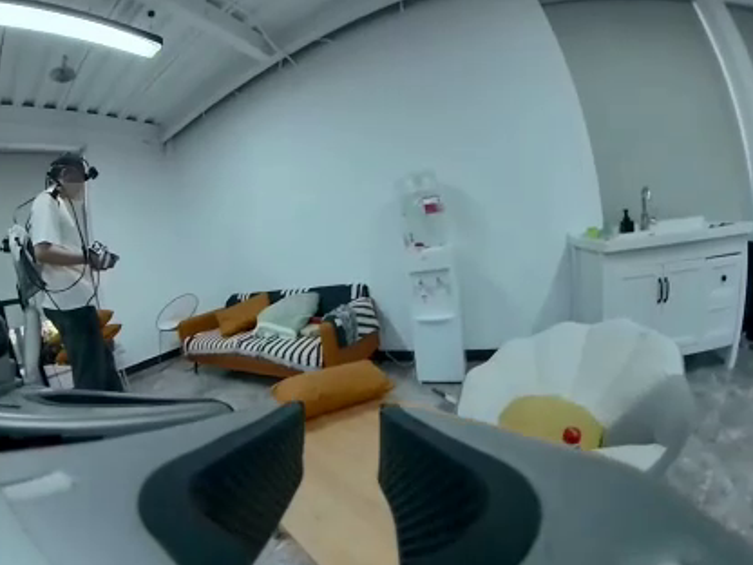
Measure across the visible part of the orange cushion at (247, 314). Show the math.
Physical size ≈ 43.1 cm
Edges: (220, 326), (267, 306)
Size in pixels = √((267 - 220)² + (326 - 306)²) = 51 px
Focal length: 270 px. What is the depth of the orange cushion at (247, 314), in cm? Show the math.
Distance = focal length · physical size / size in pixels = 270 · 43.1 / 51 = 228.2 cm
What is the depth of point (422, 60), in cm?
158.6
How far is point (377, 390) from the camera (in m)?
0.782
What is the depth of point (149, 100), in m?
2.261
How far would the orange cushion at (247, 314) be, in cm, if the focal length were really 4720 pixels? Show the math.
Distance = focal length · physical size / size in pixels = 4720 · 43.1 / 51 = 3988.9 cm
